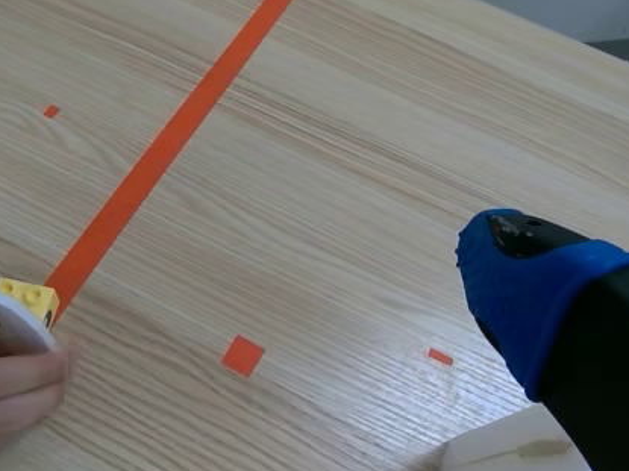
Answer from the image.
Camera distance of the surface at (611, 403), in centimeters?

8.2

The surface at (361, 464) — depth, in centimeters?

33.1

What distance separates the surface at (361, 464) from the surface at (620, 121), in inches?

13.8

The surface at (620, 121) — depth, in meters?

0.493

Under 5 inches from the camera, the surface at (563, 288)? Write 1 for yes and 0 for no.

1

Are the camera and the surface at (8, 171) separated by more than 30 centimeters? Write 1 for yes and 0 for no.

1

